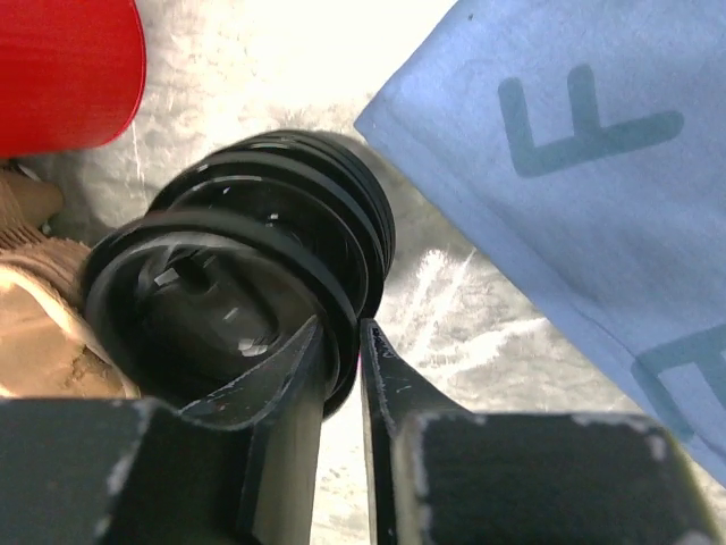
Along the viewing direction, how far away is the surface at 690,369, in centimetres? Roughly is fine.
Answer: The z-distance from the camera to the surface at 690,369 is 18 cm.
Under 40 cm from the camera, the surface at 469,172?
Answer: yep
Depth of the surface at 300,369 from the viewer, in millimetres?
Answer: The distance from the camera to the surface at 300,369 is 97 mm.
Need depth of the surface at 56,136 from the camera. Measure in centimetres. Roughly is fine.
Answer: In camera coordinates, the surface at 56,136 has a depth of 20 cm.
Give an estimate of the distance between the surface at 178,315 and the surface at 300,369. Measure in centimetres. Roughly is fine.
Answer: A straight line from the surface at 178,315 to the surface at 300,369 would be 8 cm long.
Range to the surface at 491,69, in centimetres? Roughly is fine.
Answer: The surface at 491,69 has a depth from the camera of 16 cm.
